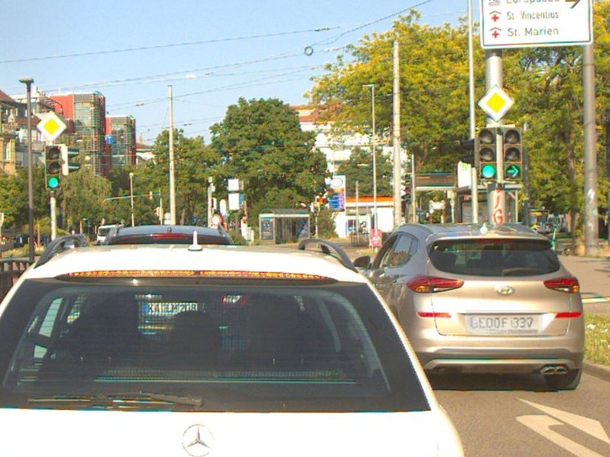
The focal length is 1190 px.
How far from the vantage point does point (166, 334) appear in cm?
332

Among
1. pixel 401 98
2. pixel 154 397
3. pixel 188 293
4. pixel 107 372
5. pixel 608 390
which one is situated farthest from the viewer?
pixel 401 98

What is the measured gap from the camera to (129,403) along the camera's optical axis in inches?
129

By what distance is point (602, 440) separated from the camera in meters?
9.31

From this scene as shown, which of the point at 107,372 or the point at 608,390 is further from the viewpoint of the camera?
the point at 608,390

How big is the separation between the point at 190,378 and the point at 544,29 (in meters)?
16.8

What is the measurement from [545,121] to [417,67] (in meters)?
19.1

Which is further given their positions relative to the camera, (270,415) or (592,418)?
(592,418)

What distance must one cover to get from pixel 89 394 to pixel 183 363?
0.98 feet

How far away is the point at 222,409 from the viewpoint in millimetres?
3251

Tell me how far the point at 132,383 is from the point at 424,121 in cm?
6901

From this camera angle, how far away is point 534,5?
63.7 ft

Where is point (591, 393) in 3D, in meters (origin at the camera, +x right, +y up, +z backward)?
(2.76, -1.53, -11.81)

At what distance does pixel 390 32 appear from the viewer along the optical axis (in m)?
73.5

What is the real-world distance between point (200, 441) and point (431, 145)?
71.2 meters

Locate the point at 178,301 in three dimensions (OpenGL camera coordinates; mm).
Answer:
(-370, -203, -3457)

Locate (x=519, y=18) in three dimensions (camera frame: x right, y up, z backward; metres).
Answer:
(3.40, 3.19, -19.40)

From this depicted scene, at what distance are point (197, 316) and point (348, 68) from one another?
67.0 meters

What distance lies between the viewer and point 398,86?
67483 millimetres

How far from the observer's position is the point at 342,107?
7054cm

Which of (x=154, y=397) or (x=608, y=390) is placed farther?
(x=608, y=390)

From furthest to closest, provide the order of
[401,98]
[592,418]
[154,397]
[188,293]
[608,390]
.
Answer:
[401,98] > [608,390] > [592,418] > [188,293] > [154,397]

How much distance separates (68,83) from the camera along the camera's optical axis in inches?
887
